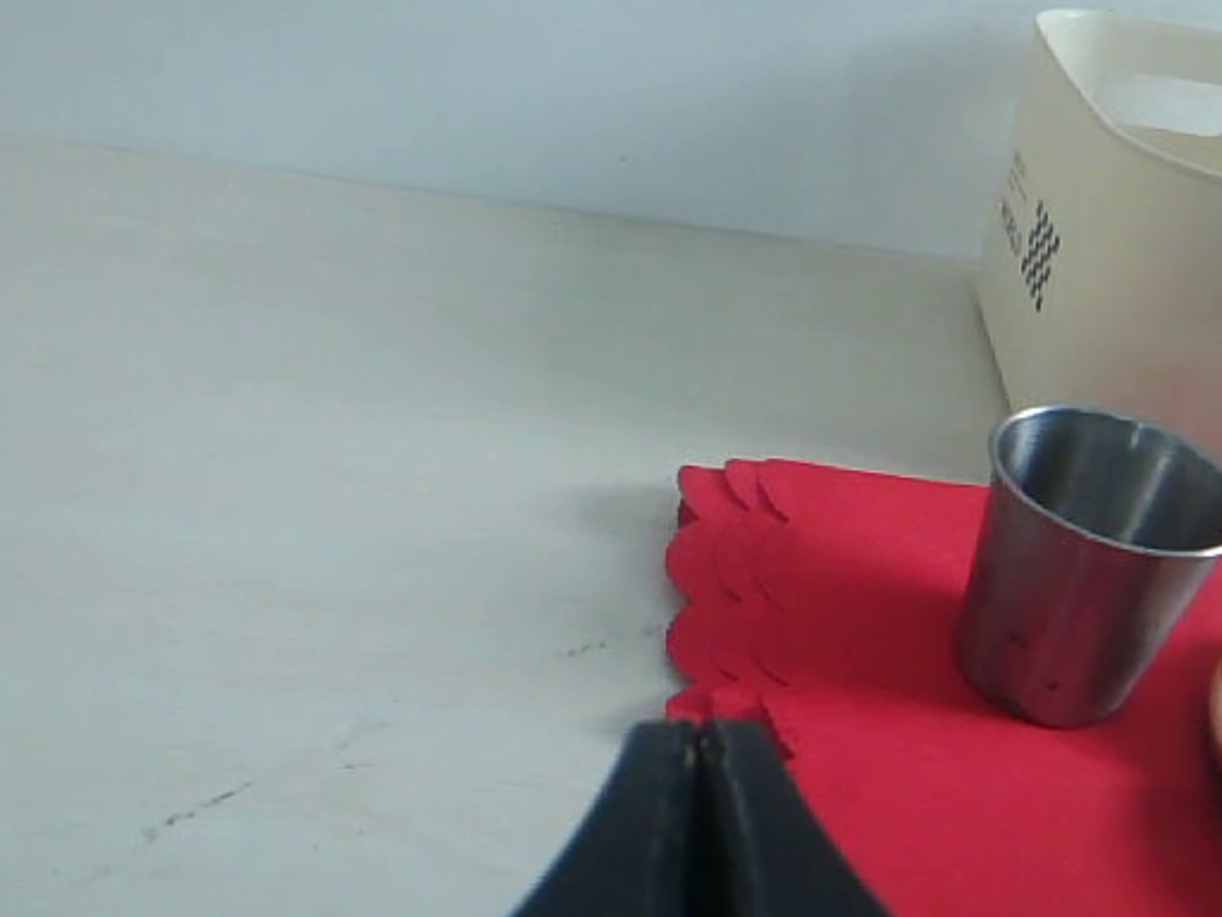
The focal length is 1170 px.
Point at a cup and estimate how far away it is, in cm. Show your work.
Position in the image: (1115, 488)
Edges: (971, 683), (1163, 427)
Apparent span = sqrt((1163 - 971)^2 + (683 - 427)^2) = 320 px
True span: about 9.6 cm
Distance = focal length * true span / apparent span = 1170 * 9.6 / 320 = 35.1 cm
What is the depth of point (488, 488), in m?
0.43
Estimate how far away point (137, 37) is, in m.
0.61
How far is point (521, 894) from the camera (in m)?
0.29
